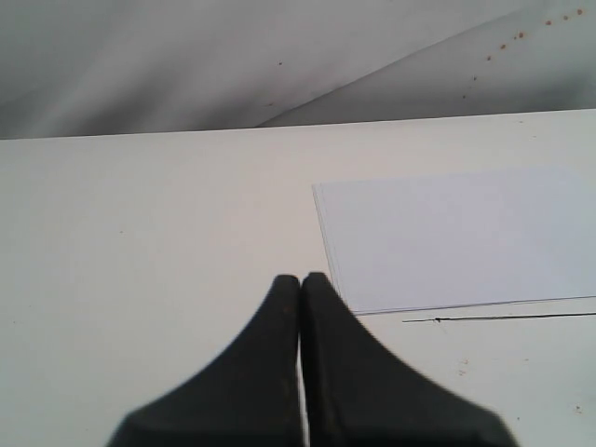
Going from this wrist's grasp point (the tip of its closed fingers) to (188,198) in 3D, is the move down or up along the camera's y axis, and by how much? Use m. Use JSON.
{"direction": "up", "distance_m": 0.037}

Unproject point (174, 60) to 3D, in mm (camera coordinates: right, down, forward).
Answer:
(-192, -225, 727)

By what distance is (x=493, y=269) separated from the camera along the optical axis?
0.41m

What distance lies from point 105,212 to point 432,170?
38.2 centimetres

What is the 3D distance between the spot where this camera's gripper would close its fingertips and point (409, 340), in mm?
252

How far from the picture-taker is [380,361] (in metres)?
0.08

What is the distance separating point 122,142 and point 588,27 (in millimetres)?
773

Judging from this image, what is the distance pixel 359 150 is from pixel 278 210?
175 mm

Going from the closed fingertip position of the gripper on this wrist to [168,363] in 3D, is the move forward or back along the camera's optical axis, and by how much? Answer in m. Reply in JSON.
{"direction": "forward", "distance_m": 0.217}

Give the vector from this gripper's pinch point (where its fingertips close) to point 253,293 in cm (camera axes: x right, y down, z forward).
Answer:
(-3.8, 4.6, 27.4)

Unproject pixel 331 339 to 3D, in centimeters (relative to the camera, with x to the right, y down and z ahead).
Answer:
(0.6, 2.5, 8.4)

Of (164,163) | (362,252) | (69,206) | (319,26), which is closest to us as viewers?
(362,252)

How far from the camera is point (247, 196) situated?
524 millimetres

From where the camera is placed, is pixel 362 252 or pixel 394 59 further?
pixel 394 59

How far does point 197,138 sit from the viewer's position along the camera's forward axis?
66.5 cm

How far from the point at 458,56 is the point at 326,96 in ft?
0.76

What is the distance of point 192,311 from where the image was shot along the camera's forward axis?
37.8 cm

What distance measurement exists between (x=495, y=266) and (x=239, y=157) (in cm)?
34.0

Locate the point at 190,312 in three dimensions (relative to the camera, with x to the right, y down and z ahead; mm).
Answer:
(-87, 90, 377)

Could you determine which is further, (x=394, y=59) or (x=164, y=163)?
(x=394, y=59)

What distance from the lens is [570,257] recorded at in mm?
418

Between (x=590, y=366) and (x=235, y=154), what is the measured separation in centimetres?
45.0

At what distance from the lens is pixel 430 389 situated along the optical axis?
66 millimetres

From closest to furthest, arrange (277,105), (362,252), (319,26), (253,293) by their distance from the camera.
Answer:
(253,293) < (362,252) < (319,26) < (277,105)

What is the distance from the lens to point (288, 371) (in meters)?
0.07

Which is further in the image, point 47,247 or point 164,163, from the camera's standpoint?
point 164,163

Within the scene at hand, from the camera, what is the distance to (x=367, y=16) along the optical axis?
0.71 metres
